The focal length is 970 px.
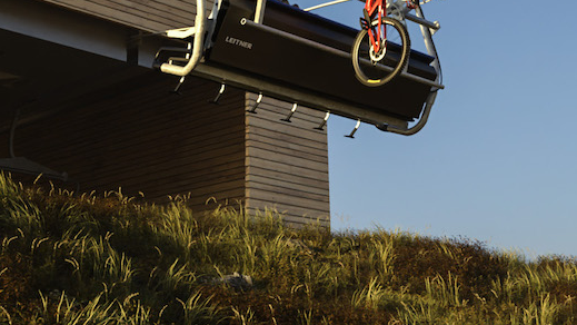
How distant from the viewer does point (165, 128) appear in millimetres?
17198

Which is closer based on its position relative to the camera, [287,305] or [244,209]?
[287,305]

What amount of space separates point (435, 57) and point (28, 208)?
4.14 m

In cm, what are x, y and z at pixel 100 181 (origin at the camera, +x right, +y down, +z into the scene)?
(-355, 37, 1823)

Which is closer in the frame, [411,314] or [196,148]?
[411,314]

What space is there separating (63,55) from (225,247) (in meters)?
6.11

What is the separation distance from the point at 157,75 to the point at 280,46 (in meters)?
8.95

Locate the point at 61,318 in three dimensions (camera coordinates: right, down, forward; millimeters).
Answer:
(-1435, 987, 6106)

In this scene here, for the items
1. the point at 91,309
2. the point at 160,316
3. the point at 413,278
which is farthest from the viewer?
the point at 413,278

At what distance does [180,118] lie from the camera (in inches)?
665

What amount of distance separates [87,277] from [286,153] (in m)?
8.36

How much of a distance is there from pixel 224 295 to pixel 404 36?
2.70m

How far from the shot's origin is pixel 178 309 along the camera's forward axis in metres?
7.71

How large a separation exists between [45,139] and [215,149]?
5.13 meters

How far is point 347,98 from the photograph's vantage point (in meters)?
8.97

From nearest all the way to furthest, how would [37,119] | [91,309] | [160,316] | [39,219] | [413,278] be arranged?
1. [91,309]
2. [160,316]
3. [39,219]
4. [413,278]
5. [37,119]

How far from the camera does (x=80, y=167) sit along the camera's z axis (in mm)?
18688

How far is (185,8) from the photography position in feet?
50.9

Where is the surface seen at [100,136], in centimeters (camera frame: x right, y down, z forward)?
(-359, -50, 1837)

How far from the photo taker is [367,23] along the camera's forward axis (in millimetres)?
8548

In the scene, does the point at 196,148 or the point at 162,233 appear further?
the point at 196,148

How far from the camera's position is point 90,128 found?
18552mm

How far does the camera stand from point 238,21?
808 cm
